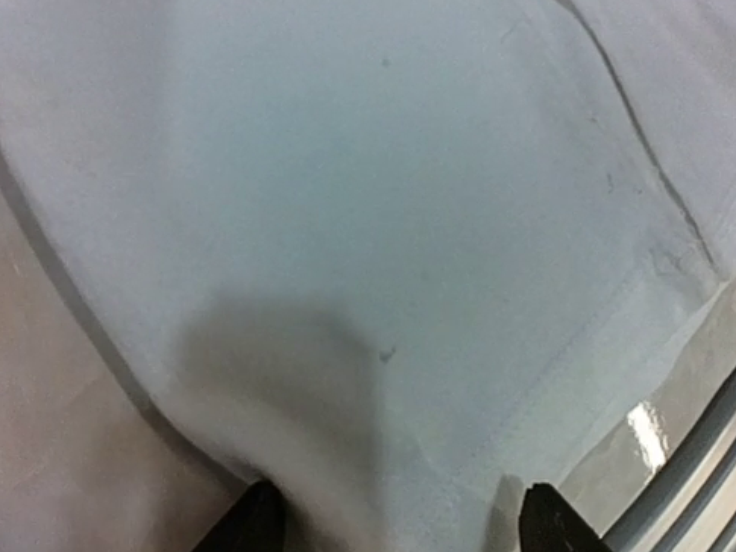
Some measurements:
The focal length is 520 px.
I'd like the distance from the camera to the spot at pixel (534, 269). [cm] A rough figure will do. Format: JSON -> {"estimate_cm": 12}
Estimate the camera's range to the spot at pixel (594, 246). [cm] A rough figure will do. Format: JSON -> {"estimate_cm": 13}
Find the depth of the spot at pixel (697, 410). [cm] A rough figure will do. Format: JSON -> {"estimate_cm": 14}
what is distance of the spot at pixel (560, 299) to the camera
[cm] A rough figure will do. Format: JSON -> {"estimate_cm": 12}
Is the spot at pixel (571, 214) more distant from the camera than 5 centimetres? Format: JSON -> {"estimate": true}
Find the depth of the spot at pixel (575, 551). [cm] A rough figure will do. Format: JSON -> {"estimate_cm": 7}
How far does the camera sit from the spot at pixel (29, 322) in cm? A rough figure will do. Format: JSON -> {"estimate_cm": 9}
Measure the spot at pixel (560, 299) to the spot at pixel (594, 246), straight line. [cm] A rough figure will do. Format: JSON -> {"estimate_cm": 2}
